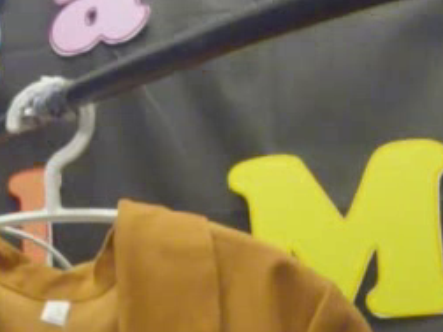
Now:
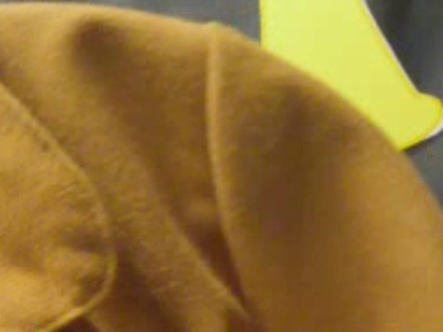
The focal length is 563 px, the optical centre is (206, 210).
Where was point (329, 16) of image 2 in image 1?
[408, 203]
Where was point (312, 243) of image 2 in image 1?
out of view
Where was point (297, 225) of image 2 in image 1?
out of view
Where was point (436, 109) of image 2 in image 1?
out of view
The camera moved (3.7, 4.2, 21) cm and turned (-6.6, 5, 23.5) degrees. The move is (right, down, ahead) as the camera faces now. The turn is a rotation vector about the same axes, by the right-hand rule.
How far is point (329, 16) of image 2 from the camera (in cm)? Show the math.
In image 1: (408, 203)
Lens distortion: too large to triangulate
Depth by eye ~ 64.9 cm
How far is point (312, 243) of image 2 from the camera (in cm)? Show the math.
In image 1: out of view, so can't triangulate
Depth by eye ~ 13.2 cm
